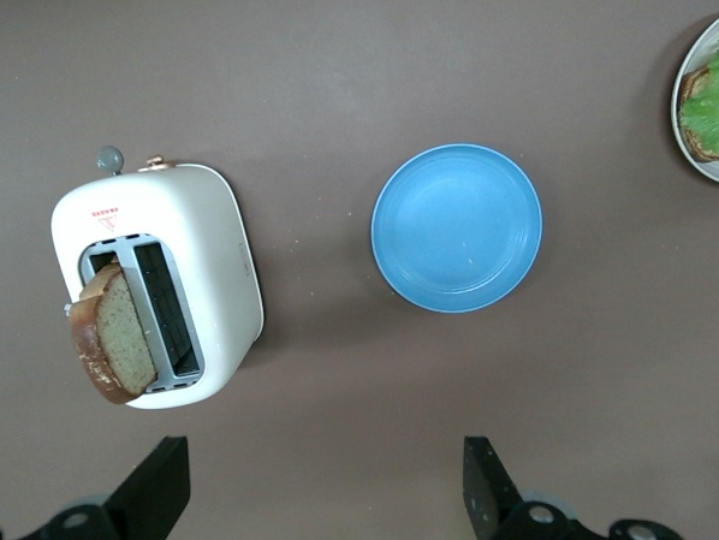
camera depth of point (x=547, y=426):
630 millimeters
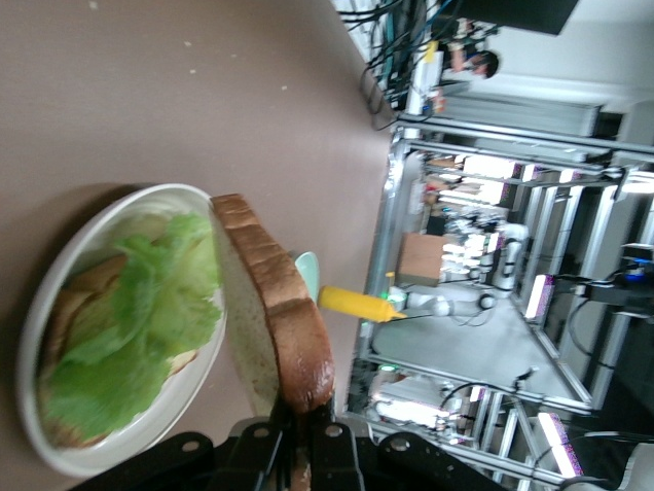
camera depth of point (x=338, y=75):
682 millimeters
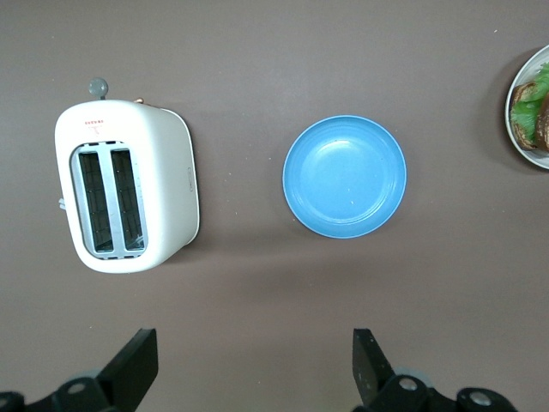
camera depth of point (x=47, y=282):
618 millimeters
